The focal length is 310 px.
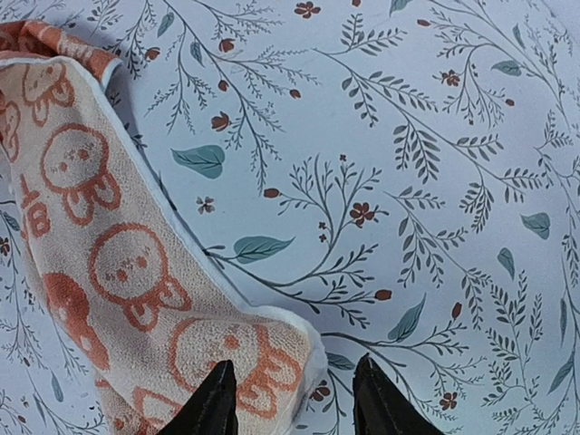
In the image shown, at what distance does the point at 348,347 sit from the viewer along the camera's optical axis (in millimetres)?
162

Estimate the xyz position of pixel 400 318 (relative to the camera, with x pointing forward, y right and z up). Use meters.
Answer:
(0.163, 0.062, -0.059)

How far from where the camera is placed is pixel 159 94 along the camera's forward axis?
17.4 centimetres

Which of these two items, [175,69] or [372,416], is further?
[175,69]

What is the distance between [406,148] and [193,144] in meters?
0.125

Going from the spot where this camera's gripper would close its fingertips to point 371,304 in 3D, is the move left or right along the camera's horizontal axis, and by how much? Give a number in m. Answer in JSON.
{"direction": "right", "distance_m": 0.043}

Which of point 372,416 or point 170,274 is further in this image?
point 170,274

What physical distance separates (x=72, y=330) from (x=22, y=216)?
8.1 cm

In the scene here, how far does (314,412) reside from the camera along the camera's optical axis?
15.8 centimetres

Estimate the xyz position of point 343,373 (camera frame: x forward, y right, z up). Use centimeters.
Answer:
(16.1, 3.0, -9.1)

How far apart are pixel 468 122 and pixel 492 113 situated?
0.025 metres

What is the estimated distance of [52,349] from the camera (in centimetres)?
16.2

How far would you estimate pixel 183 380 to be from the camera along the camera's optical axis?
4.94 inches

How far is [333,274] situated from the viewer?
165mm

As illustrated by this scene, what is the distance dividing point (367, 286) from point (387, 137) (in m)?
0.087

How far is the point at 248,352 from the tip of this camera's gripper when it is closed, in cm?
4.3

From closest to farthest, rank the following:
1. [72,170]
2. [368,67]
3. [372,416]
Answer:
[372,416] < [72,170] < [368,67]

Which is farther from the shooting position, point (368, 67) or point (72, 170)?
point (368, 67)

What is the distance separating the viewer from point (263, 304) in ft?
0.540

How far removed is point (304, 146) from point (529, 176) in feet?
0.518

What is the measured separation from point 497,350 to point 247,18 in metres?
0.278

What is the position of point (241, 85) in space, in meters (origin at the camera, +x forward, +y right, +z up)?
(0.174, -0.030, 0.078)

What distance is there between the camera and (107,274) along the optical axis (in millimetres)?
152

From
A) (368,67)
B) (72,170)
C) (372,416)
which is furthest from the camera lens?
(368,67)

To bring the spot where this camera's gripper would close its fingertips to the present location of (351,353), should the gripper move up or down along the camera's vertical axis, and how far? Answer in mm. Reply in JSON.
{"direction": "down", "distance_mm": 27}

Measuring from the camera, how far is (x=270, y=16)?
0.178 m

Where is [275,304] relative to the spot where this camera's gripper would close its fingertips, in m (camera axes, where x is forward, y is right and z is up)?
(0.071, -0.010, 0.003)
